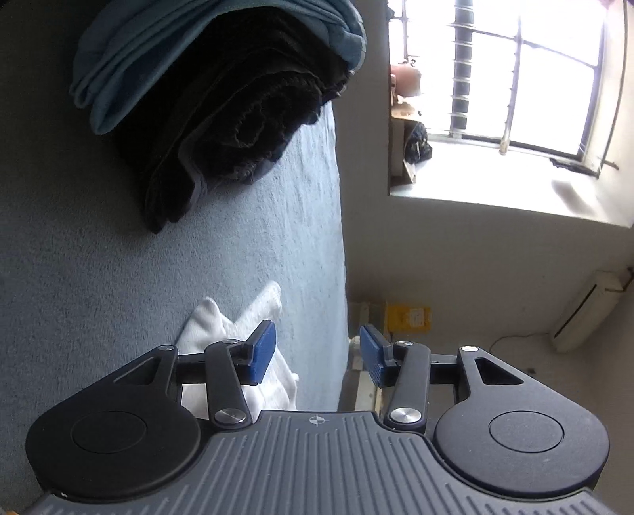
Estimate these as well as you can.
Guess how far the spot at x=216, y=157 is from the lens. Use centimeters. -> 12.8 cm from the camera.
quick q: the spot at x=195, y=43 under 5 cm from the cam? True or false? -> False
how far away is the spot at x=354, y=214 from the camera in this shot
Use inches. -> The depth is 58.6 in.
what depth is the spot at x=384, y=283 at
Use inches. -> The spot at x=384, y=283 sits about 70.0 in away.
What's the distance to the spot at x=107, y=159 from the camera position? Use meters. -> Looks like 0.088 m.
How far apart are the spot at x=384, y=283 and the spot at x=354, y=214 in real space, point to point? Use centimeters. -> About 52.1 cm apart.
